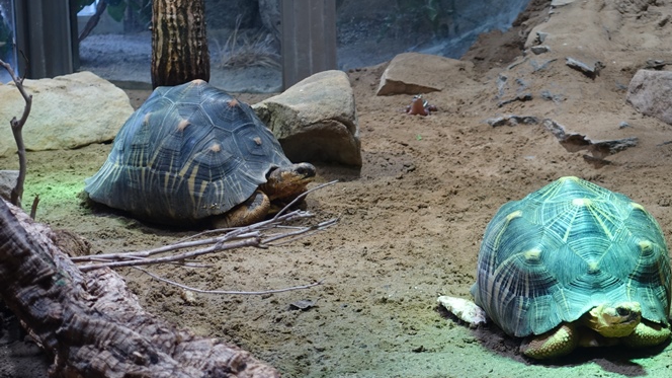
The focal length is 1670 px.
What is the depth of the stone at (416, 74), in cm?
397.0
